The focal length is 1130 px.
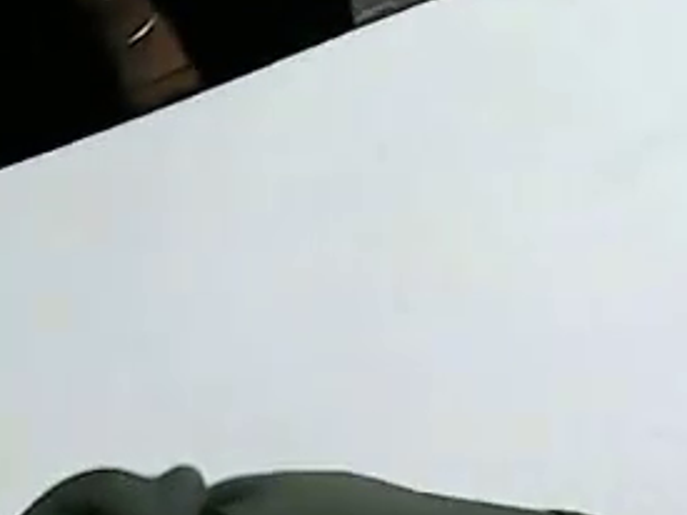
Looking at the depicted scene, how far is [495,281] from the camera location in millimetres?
443

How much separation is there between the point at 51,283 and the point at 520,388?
187 millimetres

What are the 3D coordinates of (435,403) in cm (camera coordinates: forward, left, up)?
(41.6, -3.3, -5.3)

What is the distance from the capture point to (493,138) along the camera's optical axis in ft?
1.571

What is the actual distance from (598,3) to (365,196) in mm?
137

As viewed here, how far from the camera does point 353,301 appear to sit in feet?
1.443

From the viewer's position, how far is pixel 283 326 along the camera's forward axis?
1.425ft

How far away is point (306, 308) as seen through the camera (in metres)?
0.438

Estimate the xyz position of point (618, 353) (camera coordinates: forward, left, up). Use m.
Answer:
(0.425, -0.098, -0.035)

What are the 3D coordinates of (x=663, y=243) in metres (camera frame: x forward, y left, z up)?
(0.449, -0.119, 0.004)

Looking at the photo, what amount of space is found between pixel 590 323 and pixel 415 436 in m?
0.078

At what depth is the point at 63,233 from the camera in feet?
1.511

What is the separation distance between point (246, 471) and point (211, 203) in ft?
0.390

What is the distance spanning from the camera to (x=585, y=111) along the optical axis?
485mm

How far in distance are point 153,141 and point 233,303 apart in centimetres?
8.9

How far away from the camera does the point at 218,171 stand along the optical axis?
475mm

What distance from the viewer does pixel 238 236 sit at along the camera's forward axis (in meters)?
0.457

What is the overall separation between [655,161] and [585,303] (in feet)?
0.234
